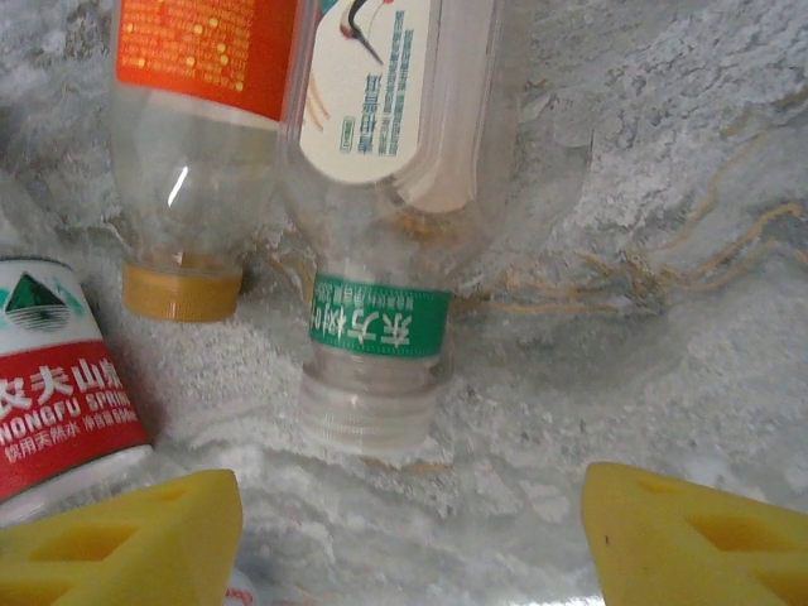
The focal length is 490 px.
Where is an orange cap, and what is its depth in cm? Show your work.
Pixel: (160, 296)
Opposite edges: (177, 321), (182, 273)
Span in the image = sqrt((182 - 177)^2 + (321 - 273)^2) = 48 px
Real span ≈ 1.7 cm
Distance from the camera = focal length * real span / span in the image = 490 * 1.7 / 48 = 17.4 cm
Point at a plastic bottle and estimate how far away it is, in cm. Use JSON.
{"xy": [405, 87], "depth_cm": 11.1}
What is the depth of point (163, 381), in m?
0.221
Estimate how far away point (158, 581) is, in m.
0.066
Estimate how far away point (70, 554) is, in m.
0.070
